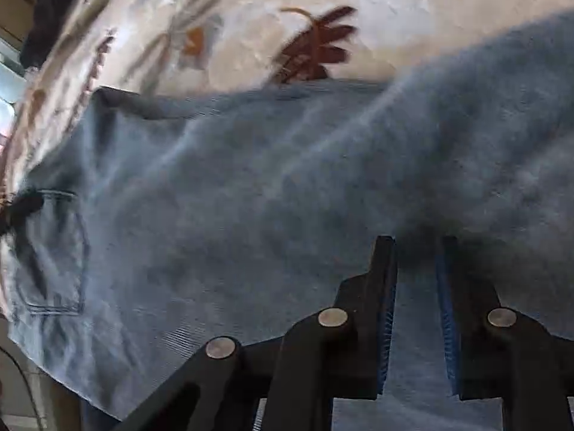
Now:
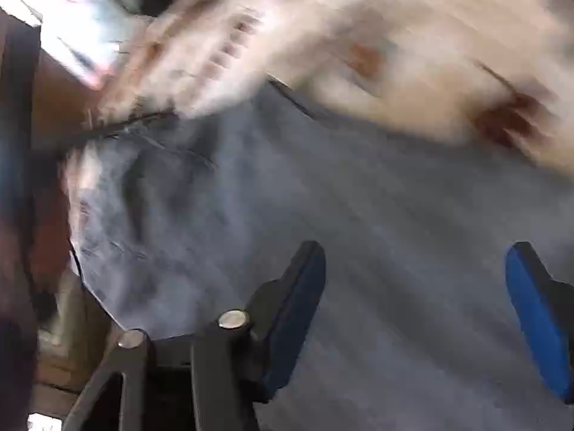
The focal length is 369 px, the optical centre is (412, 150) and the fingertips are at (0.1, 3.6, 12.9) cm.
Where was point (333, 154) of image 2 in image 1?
[155, 141]
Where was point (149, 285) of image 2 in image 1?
[58, 331]
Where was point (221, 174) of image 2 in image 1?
[80, 201]
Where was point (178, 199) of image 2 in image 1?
[53, 240]
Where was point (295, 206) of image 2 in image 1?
[132, 209]
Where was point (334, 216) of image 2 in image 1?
[161, 205]
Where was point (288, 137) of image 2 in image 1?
[119, 139]
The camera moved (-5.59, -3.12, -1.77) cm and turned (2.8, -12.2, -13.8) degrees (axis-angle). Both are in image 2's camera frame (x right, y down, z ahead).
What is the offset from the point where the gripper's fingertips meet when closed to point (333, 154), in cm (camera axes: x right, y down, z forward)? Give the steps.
In image 1: (155, 141)
Lens distortion: too large to triangulate
Estimated depth: about 24.1 cm
Right of the camera = (x - centre x) * depth / focal length = (333 - 412) * 24.1 / 369 = -5.2 cm
Down from the camera = (y - centre y) * depth / focal length = (154 - 150) * 24.1 / 369 = 0.3 cm
Offset = (right, down, depth) - fingertips = (-5.2, 0.3, 24.1) - (0.1, 3.6, 12.9) = (-5.3, -3.3, 11.2) cm
Between the fingers? no
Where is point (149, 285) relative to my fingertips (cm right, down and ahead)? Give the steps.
In image 1: (58, 331)
Lens distortion: too large to triangulate
Estimated depth: about 24.4 cm
Right of the camera: about -22.7 cm
Down from the camera: about 11.7 cm
Offset = (right, down, depth) - fingertips = (-22.7, 11.7, 24.4) - (0.1, 3.6, 12.9) = (-22.8, 8.1, 11.5) cm
Between the fingers? no
